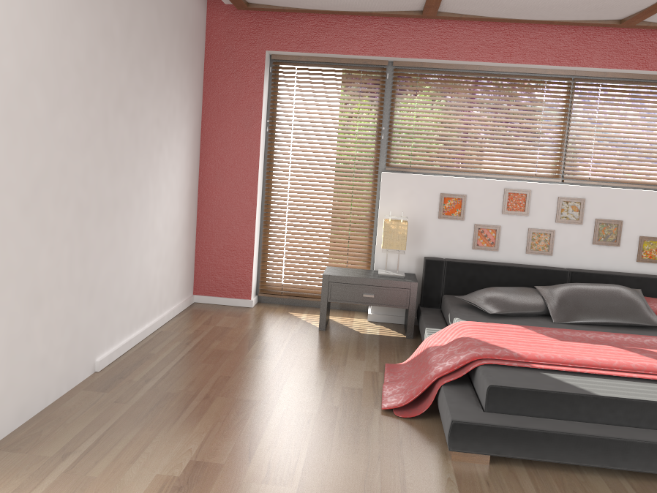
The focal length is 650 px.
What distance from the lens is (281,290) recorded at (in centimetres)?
557

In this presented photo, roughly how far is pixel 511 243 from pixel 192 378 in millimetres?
2752

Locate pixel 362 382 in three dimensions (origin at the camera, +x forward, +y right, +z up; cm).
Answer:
(376, 20, -78)

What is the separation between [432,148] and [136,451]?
3586 mm

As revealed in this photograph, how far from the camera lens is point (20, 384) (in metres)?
2.81

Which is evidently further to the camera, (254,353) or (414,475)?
(254,353)

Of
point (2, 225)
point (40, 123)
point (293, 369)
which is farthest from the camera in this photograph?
point (293, 369)

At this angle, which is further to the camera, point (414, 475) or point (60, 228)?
point (60, 228)

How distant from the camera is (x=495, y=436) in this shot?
2.78 meters

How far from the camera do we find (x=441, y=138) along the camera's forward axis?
5.31m

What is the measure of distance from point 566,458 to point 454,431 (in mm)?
476

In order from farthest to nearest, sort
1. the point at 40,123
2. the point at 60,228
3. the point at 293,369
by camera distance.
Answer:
the point at 293,369, the point at 60,228, the point at 40,123

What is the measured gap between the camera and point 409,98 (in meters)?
5.29

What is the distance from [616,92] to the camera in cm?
523

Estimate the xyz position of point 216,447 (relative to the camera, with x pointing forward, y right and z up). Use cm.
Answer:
(278, -48, -86)

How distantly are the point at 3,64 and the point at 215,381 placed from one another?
6.35 ft

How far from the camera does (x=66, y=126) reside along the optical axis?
3.02m

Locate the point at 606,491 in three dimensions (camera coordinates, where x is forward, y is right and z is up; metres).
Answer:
(2.67, 1.12, -0.99)

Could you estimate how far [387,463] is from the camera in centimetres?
276

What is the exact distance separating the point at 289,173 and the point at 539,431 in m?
3.27

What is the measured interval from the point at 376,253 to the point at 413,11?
1.85m

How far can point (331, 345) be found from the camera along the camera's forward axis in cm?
447

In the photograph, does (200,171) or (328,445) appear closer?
(328,445)
